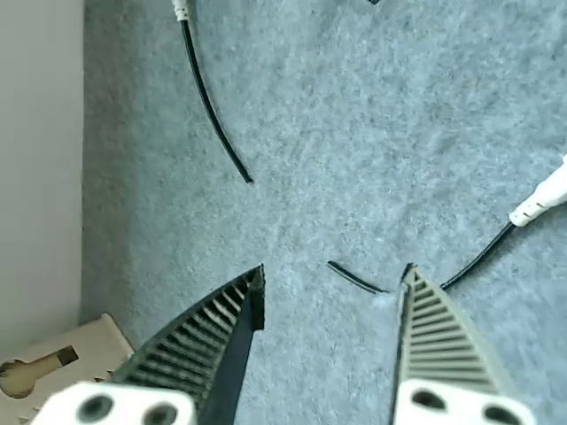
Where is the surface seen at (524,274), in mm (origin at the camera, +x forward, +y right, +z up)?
(183, 110, -28)

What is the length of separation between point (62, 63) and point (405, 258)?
0.38m

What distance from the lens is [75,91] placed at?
42.2 cm

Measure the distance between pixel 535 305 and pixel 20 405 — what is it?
1.472 feet

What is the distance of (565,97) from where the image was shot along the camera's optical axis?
159 millimetres

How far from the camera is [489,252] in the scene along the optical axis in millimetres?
188

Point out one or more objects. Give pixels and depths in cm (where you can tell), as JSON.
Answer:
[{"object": "loose cable", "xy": [213, 114]}, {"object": "tan block", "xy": [53, 362], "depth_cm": 42.9}, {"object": "white plug", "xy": [540, 203], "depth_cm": 16.0}]

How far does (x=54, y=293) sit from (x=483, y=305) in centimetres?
51.0

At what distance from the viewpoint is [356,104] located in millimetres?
220

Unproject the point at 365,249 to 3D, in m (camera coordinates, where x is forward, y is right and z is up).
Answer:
(0.237, 0.048, -0.022)

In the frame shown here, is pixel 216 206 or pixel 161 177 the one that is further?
pixel 161 177

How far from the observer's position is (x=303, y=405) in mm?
306

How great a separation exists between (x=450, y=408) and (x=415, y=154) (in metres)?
0.15

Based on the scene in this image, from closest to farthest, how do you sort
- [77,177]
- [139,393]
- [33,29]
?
[139,393] < [33,29] < [77,177]

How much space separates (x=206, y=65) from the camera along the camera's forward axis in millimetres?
293

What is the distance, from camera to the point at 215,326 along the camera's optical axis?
0.328 feet

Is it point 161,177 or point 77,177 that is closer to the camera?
point 161,177

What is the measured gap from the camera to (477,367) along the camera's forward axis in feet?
0.27
